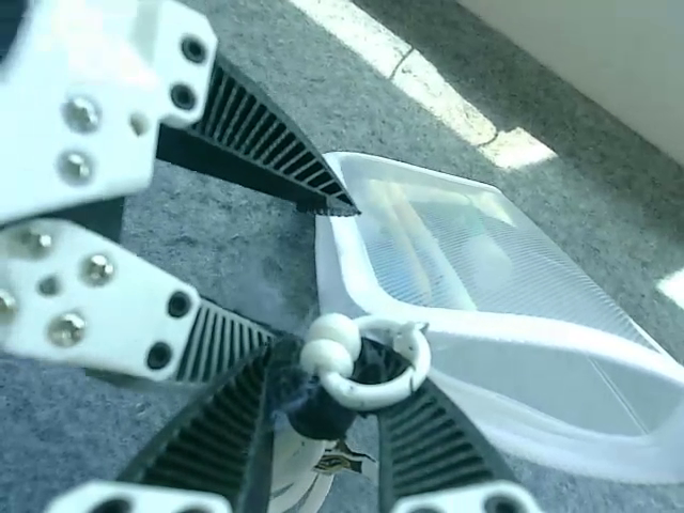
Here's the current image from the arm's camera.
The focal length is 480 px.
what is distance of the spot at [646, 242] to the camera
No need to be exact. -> 38cm
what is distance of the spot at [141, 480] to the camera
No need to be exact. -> 7cm
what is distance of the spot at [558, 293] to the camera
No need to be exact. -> 32cm
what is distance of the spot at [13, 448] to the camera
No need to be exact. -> 20cm
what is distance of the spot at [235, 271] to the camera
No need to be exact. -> 26cm
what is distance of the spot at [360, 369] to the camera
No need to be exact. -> 11cm
